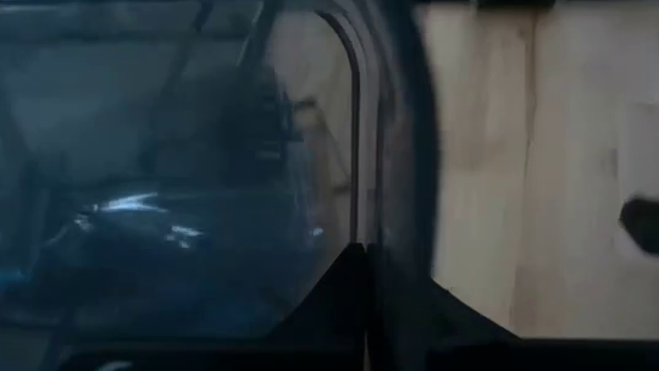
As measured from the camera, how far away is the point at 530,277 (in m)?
0.396

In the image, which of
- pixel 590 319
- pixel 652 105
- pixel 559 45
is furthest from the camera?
pixel 559 45

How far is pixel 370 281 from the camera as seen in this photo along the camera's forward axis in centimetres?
8.7

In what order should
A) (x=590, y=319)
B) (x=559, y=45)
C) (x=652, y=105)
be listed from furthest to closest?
(x=559, y=45) > (x=652, y=105) > (x=590, y=319)

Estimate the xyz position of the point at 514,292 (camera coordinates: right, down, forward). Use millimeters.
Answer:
(188, 109, 395)

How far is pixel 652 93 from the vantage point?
1.448 ft

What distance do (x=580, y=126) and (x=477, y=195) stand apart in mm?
144

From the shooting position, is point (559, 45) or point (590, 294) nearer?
point (590, 294)

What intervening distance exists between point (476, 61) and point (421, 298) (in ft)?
1.692

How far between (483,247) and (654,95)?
26.3 cm

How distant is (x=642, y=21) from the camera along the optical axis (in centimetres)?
48.2

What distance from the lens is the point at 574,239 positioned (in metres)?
0.400

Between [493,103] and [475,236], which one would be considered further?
[493,103]

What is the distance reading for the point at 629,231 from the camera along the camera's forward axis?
0.237 metres

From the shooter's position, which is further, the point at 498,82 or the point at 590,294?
the point at 498,82

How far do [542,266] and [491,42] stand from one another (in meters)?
0.303

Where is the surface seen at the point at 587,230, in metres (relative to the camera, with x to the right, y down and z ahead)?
(0.267, 0.046, 0.400)

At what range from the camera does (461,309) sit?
6.8cm

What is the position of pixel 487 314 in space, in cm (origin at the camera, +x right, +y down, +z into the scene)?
(16.0, 13.1, 39.3)

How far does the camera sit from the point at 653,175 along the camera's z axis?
1.330 feet

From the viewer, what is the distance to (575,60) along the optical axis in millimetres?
484

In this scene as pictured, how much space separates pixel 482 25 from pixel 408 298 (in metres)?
0.562

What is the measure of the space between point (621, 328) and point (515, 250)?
114 millimetres
